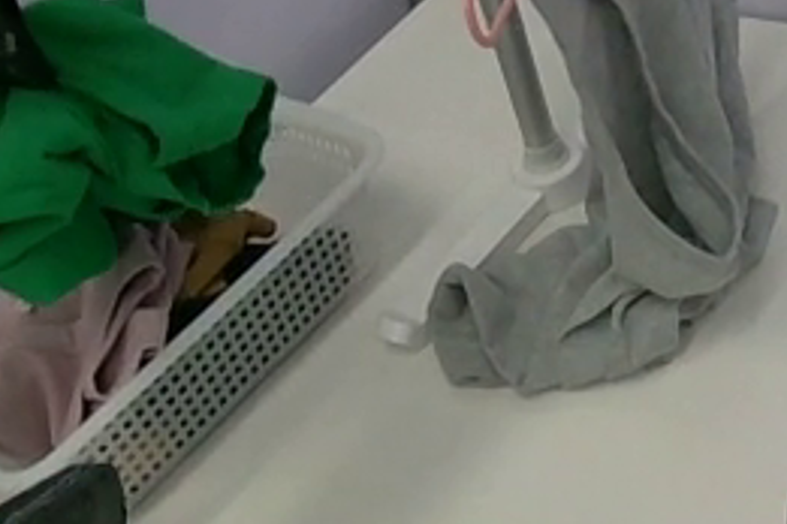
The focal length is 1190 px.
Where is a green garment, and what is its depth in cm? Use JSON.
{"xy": [149, 131], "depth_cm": 66.7}
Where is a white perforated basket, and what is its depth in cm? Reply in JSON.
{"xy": [318, 161], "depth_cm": 88.3}
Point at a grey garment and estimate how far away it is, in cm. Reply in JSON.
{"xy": [598, 302], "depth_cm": 73.3}
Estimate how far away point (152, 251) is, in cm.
75.2
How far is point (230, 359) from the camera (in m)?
0.791
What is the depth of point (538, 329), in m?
0.759
